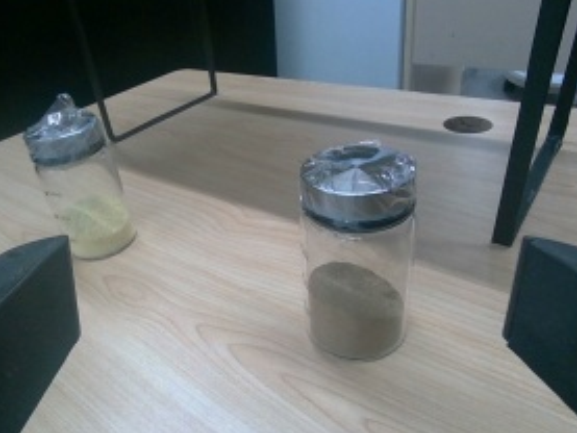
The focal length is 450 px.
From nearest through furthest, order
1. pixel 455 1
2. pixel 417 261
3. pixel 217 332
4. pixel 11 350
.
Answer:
pixel 11 350, pixel 217 332, pixel 417 261, pixel 455 1

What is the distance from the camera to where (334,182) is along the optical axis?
0.225 m

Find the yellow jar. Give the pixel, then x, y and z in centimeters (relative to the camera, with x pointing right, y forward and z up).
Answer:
(76, 184), at (-16.6, 34.1, 2.5)

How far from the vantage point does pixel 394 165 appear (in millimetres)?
231

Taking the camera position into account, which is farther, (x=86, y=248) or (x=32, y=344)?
(x=86, y=248)

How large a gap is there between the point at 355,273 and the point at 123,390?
162 mm

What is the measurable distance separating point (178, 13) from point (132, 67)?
0.265 metres

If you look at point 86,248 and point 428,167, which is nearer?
point 86,248

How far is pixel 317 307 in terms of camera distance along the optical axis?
0.864 ft

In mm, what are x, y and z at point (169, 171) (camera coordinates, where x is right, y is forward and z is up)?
(-143, 536, 54)

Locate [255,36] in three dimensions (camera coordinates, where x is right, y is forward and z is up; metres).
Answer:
(-0.135, 1.804, 0.716)

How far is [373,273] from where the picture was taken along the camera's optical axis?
23.7 centimetres

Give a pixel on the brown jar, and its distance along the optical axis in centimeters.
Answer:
(355, 252), 23.0 centimeters

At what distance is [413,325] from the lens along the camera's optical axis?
301 mm

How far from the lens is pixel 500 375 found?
0.263 m

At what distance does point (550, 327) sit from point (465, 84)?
8.155 ft

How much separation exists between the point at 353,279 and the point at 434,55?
1.688 meters

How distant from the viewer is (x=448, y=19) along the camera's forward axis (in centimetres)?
163.1

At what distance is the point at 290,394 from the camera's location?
0.263 meters
